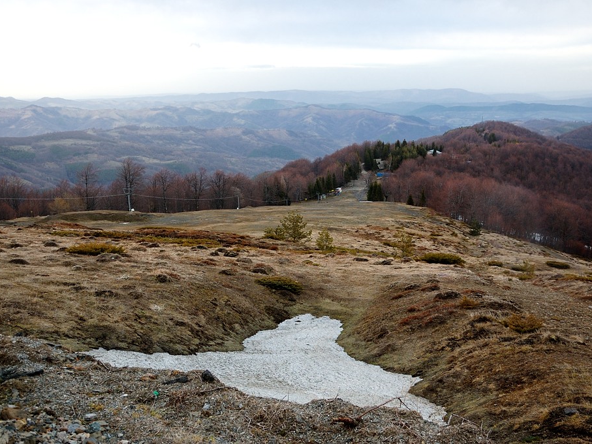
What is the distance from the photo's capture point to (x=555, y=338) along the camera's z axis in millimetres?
12535

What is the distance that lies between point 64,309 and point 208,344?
5.23 meters

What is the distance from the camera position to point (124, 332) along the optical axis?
14357mm

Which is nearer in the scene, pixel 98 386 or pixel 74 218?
pixel 98 386

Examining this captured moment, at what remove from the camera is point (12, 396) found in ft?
29.5

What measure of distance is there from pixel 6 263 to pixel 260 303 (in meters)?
12.5

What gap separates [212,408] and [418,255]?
4175 centimetres

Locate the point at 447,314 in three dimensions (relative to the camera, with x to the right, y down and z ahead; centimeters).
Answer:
(607, 371, 1626)

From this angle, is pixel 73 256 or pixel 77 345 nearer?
pixel 77 345

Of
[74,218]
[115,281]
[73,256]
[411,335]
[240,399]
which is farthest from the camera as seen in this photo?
[74,218]

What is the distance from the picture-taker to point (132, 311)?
1592 cm

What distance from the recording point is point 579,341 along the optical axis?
41.1ft

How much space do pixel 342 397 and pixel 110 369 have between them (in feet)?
20.9

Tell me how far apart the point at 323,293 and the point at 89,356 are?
1482 centimetres

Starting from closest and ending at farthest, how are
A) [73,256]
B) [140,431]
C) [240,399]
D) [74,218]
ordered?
[140,431] < [240,399] < [73,256] < [74,218]

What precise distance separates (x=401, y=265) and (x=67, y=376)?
1070 inches

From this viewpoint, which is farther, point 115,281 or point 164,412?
point 115,281

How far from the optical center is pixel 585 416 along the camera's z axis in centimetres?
826

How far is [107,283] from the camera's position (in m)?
18.3

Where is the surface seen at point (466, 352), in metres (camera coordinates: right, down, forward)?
(5.48, 4.21, 13.03)

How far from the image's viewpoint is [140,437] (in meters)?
7.88

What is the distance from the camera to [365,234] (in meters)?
64.4

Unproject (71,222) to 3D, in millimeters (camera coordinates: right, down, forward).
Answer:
(-32856, 183, 61029)
